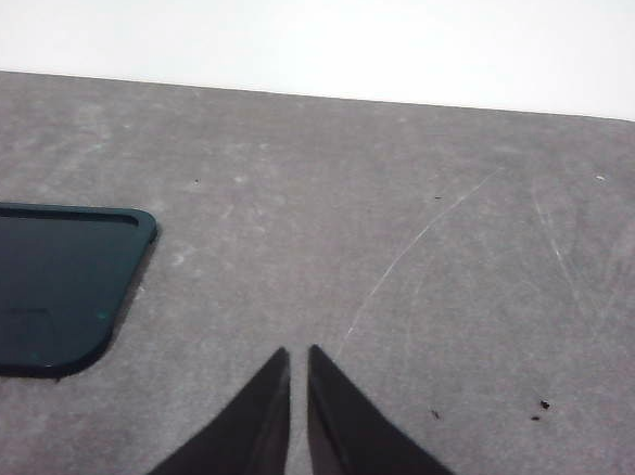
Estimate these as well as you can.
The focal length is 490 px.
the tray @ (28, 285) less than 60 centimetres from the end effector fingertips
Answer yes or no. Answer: Yes.
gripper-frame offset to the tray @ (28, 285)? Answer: Left 16.8 centimetres, down 6.2 centimetres, forward 17.4 centimetres.
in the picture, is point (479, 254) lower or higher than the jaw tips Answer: Higher.
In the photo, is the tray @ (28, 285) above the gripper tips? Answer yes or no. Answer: Yes.
